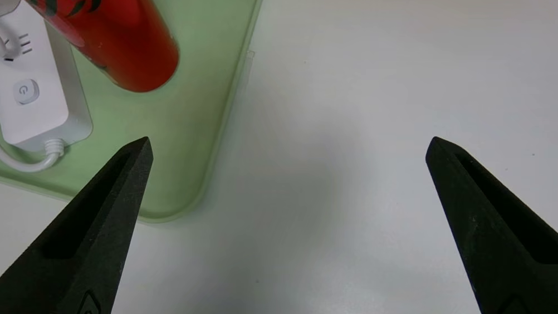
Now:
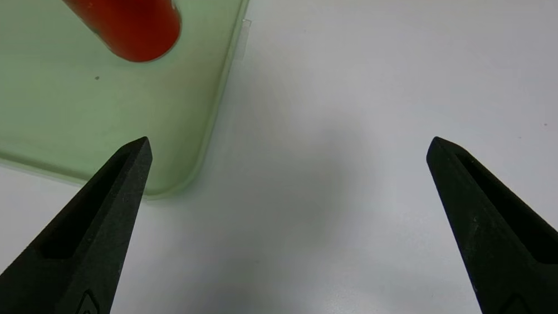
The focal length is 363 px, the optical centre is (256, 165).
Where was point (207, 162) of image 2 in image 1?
[211, 186]
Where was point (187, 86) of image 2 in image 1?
[194, 114]
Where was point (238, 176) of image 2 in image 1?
[240, 201]
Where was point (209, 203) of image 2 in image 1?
[213, 226]
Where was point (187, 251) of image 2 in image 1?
[192, 272]
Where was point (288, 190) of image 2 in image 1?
[288, 214]
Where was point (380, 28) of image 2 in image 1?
[377, 61]
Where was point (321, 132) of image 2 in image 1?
[320, 159]
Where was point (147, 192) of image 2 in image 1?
[154, 215]
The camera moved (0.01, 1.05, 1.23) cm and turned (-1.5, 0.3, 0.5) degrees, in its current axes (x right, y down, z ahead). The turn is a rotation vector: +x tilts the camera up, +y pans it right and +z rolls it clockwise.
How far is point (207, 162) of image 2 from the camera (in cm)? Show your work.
In image 1: (211, 186)
Lens distortion: small
Without the rotation = (211, 186) rotated by (1.5, -0.3, -0.5) degrees = (209, 177)
Disparity in y = 177 - 162 = 15 px
Pixels from centre = 177 - 165 = 12 px
Depth = (focal length * move down - pixels from centre * move ahead) / disparity = (363 * 1.05 - 12 * 1.23) / 15 = (381.15 - 14.76) / 15 = 366.39 / 15 = 24.4 cm
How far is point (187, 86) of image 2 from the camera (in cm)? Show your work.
In image 1: (194, 114)
Lens distortion: small
Without the rotation = (194, 114) rotated by (1.5, -0.3, -0.5) degrees = (191, 105)
Disparity in y = 105 - 86 = 19 px
Pixels from centre = 105 - 165 = -60 px
Depth = (focal length * move down - pixels from centre * move ahead) / disparity = (363 * 1.05 - (-60) * 1.23) / 19 = (381.15 - (-73.8)) / 19 = 454.95 / 19 = 23.9 cm
